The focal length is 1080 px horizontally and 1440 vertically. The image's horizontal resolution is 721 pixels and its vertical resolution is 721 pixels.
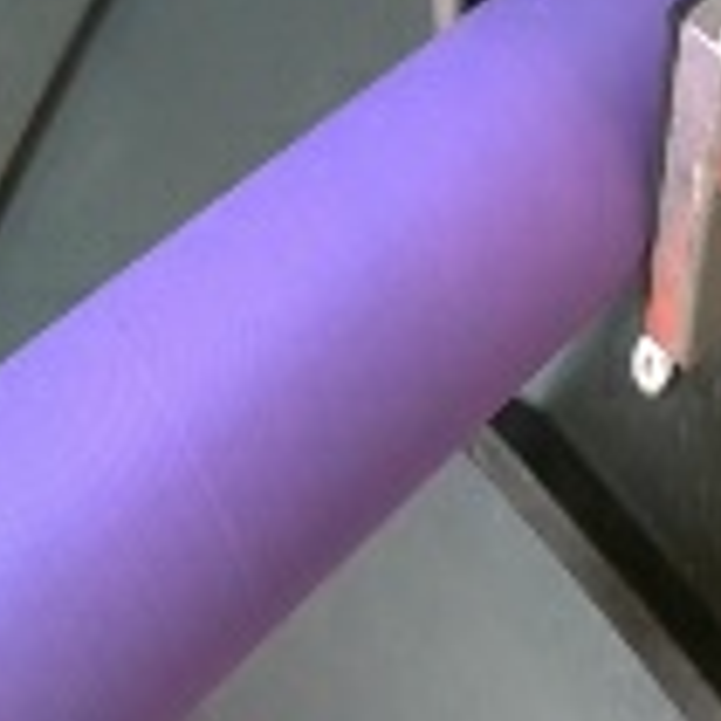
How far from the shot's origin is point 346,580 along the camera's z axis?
12.13 inches

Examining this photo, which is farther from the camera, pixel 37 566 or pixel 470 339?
pixel 470 339

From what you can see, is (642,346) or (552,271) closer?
(552,271)

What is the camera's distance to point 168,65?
1.242 ft

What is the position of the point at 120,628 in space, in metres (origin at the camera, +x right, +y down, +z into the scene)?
(-0.023, 0.020, 0.110)

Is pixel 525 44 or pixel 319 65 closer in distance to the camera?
pixel 525 44

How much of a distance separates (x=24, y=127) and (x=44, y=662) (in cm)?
32.0

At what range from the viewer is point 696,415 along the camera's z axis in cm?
24.8

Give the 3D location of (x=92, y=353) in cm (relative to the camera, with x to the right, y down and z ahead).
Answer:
(-2.7, 0.0, 11.8)

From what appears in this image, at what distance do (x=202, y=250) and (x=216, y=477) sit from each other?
21mm

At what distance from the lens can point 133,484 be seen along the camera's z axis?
4.40 inches

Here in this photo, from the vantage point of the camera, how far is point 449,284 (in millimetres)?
126

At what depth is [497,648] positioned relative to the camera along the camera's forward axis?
0.278 meters

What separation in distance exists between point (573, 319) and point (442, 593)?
0.526 feet

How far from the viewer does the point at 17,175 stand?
1.359 ft

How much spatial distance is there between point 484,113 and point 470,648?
17.1 centimetres

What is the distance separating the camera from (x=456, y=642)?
0.936 ft

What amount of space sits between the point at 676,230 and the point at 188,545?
65 millimetres

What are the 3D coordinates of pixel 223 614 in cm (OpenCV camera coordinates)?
(-1.4, 2.0, 11.6)

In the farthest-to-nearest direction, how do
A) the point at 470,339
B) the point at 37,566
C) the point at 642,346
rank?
the point at 642,346
the point at 470,339
the point at 37,566

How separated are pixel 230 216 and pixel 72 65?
29.8 cm

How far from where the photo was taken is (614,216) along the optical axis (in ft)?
0.450

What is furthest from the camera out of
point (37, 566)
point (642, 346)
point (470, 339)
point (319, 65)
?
point (319, 65)
